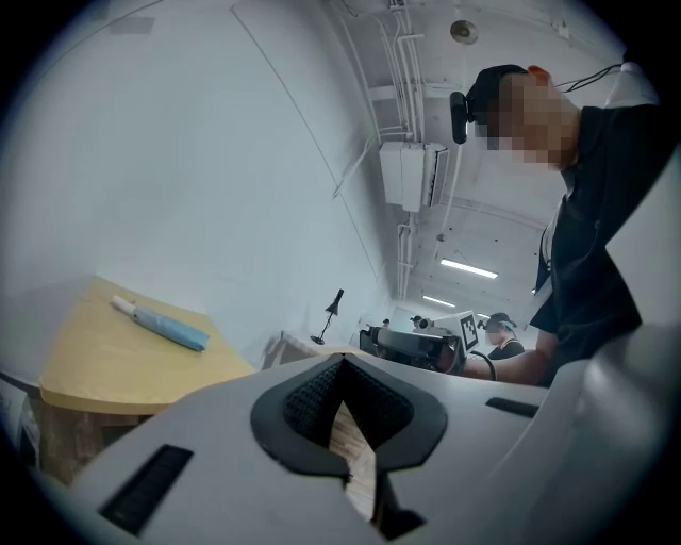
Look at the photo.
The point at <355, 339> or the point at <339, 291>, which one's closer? point at <339, 291>
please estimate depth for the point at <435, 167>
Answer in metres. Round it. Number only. 1.4
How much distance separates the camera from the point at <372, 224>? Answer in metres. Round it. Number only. 2.4
